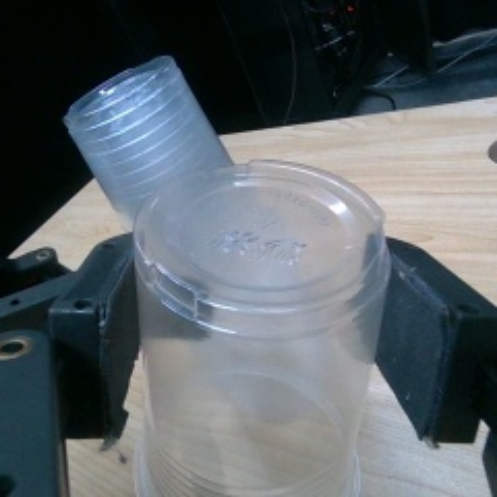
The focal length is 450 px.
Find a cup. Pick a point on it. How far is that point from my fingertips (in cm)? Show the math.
Where the fingertips would meet: pixel (244, 274), depth ≈ 11.2 cm
Cup: pixel (261, 255), depth ≈ 8.1 cm
Forward = object depth - fingertip depth = 8.1 - 11.2 = -3.1 cm
Right of the fingertips ≈ 0.1 cm
Down from the fingertips ≈ -0.5 cm
Distance = √(forward² + right² + down²) = √((-3.1)² + 0.1² + (-0.5)²) = 3.1 cm
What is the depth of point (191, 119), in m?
0.180
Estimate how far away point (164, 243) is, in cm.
8.3
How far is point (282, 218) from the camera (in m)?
0.089
